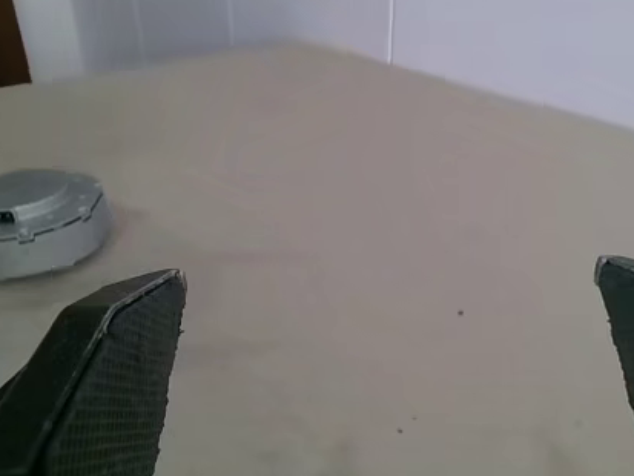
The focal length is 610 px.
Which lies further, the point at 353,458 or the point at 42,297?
the point at 42,297

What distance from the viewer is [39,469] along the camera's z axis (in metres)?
0.059

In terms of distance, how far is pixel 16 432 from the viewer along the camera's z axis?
6.1cm

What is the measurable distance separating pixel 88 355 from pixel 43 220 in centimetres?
29.2

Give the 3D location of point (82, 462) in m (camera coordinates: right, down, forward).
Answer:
(-0.025, 0.024, 0.065)

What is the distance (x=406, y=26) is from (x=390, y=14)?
2.8cm

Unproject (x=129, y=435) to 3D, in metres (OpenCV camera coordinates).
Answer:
(-0.024, 0.025, 0.077)

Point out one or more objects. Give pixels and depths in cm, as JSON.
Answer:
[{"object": "flat grey lid", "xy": [22, 198], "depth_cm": 33.6}]

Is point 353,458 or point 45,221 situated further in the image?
point 45,221

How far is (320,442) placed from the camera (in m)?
0.230

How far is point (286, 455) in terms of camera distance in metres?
0.225

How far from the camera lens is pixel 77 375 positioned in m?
0.067

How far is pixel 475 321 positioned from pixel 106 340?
24.3 centimetres

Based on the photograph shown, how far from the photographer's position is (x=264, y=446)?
0.752 ft

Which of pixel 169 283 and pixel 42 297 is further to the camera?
pixel 42 297

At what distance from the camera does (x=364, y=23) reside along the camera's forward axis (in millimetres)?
802

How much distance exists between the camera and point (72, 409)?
0.211 ft

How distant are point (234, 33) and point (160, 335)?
966mm
